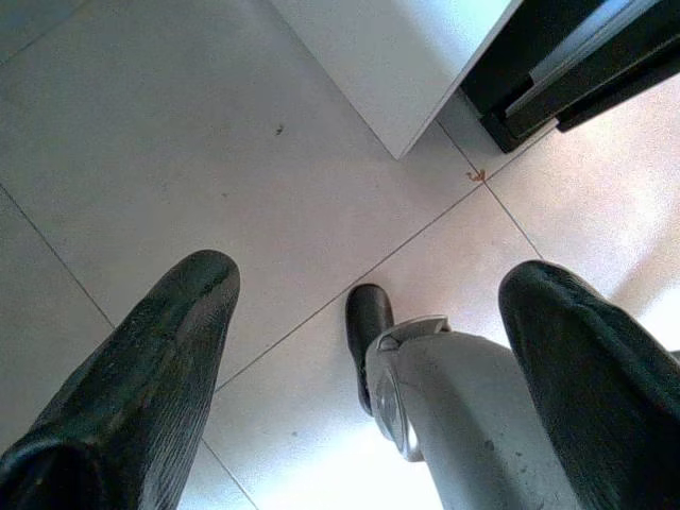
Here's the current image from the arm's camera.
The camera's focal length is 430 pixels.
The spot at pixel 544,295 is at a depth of nine centimetres.
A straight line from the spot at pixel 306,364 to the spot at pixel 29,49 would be sixty-two centimetres long.
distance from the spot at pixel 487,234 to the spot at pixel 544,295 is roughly fifty-eight centimetres
